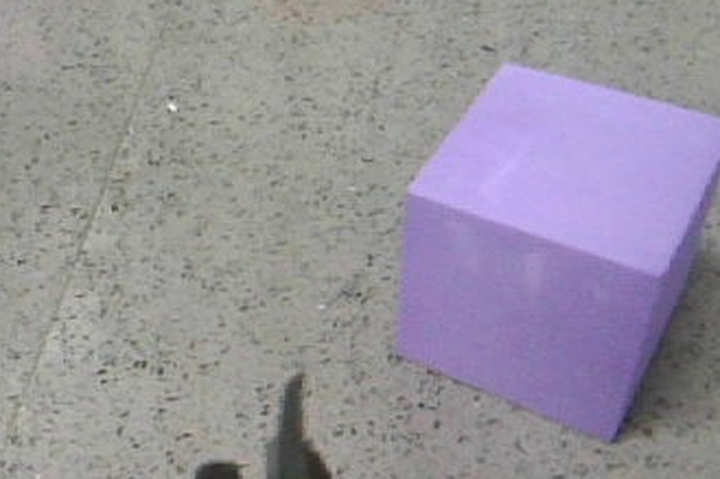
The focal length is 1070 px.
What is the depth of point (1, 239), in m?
0.335
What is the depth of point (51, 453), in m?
0.275
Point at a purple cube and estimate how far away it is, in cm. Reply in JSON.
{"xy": [559, 206], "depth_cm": 24.4}
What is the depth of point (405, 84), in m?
0.382
